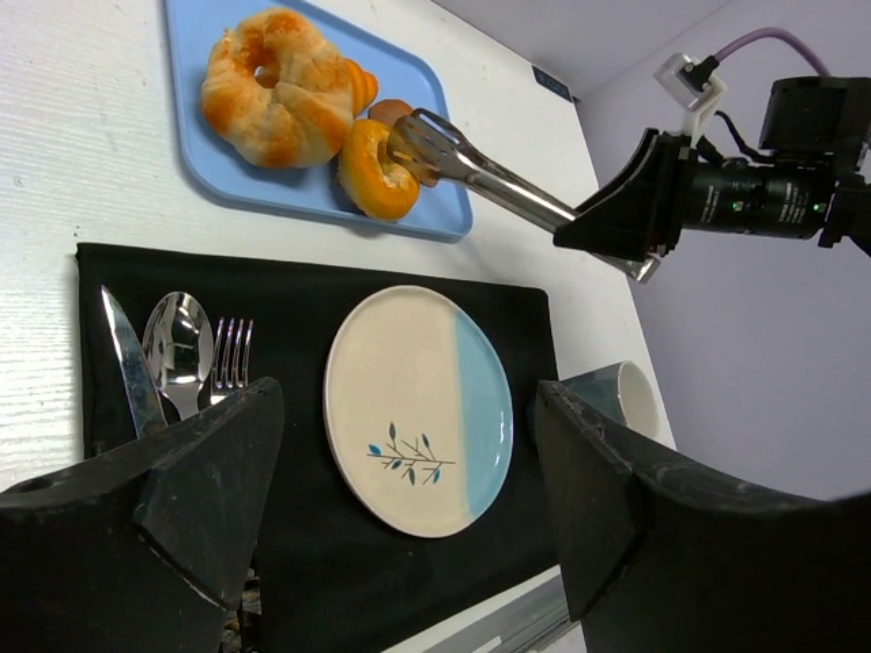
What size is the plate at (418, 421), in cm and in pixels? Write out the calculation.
Real size ≈ 20.7 cm
Edge pixels: (418, 287), (418, 535)
Size in the image = 535 − 287 = 248 px
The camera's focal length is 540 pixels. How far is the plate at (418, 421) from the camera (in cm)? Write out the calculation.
Distance = focal length × real size / size in the image = 540 × 20.7 / 248 = 45.1 cm
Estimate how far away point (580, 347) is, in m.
0.683
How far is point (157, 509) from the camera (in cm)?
8.0
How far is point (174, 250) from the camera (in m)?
0.343
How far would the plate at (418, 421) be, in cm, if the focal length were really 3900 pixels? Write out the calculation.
Distance = focal length × real size / size in the image = 3900 × 20.7 / 248 = 325.5 cm
